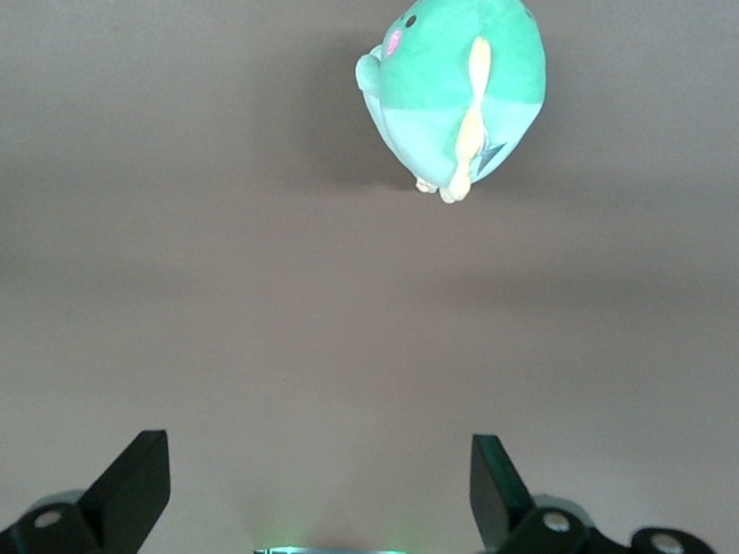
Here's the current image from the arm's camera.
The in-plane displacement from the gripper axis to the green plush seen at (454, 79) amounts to 6.6 cm right and 14.5 cm up.
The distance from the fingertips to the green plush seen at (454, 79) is 21.3 cm.
